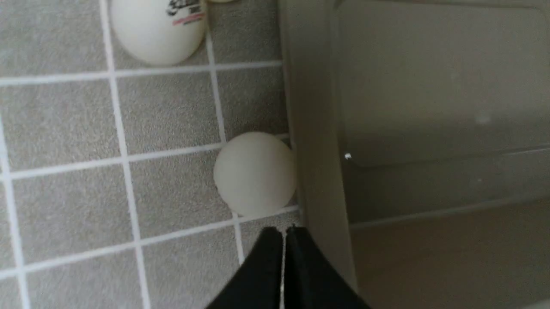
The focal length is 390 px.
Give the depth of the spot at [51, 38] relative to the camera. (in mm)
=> Somewhere near 171 mm.
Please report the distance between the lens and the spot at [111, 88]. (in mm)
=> Somewhere near 179 mm.
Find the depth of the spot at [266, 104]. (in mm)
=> Roughly 205 mm from the viewpoint.
